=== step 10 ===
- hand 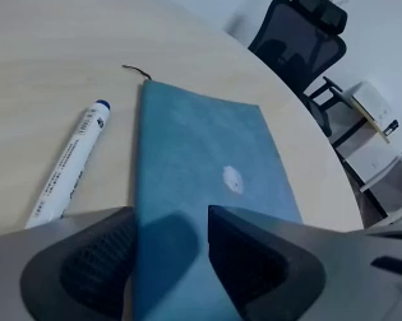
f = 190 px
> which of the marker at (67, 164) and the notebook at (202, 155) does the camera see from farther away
The notebook
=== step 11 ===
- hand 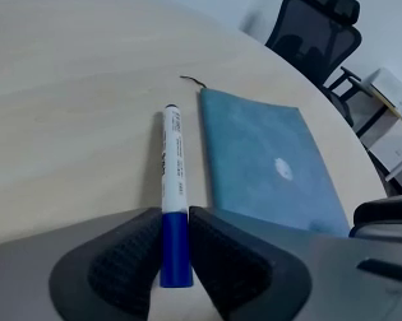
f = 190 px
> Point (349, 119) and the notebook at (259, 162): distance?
1958 mm
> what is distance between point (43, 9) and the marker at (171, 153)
404 mm
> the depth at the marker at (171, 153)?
141 mm
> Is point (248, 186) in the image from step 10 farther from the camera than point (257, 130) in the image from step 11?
No
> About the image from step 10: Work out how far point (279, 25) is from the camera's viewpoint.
1026 mm
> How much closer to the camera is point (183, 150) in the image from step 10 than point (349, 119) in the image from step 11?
1427 mm
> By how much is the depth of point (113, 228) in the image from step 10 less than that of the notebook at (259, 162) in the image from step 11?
108 mm
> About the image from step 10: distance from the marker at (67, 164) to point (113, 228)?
53 mm
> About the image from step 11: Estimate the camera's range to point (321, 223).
176 mm
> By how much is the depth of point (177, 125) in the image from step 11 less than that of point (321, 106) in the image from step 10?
1401 mm
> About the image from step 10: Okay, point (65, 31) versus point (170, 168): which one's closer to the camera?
Point (170, 168)
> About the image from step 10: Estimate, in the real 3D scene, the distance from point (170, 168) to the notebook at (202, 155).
34 mm
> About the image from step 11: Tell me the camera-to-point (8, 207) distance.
92 mm
